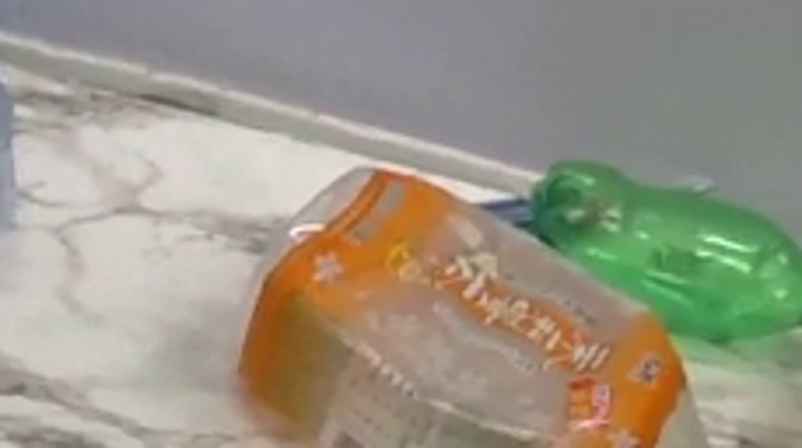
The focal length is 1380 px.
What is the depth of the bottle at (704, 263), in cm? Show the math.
Actual size ≈ 13.1 cm
Edge pixels: (563, 165), (796, 327)
Size in pixels = √((796 − 563)² + (327 − 165)²) = 284 px
Depth = focal length × actual size / size in pixels = 1380 × 13.1 / 284 = 63.7 cm
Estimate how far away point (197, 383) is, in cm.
50.5
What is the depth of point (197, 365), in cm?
51.1
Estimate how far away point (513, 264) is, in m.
0.513
